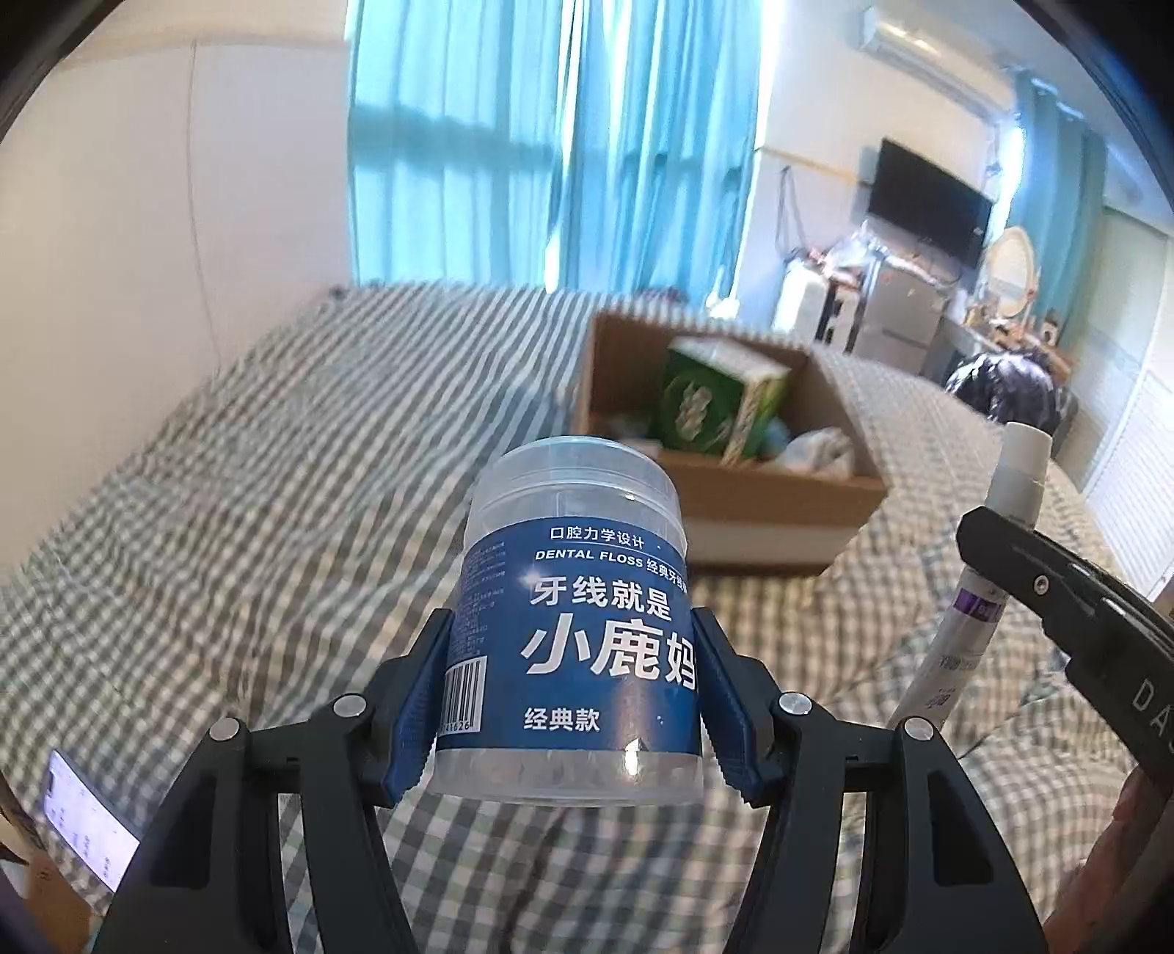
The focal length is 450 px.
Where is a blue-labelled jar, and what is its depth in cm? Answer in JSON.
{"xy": [572, 664], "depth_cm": 7.8}
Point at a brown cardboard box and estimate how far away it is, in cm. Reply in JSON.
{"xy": [748, 514], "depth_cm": 26.5}
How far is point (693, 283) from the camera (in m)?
2.107
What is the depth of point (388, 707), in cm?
7.3
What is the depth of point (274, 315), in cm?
51.8
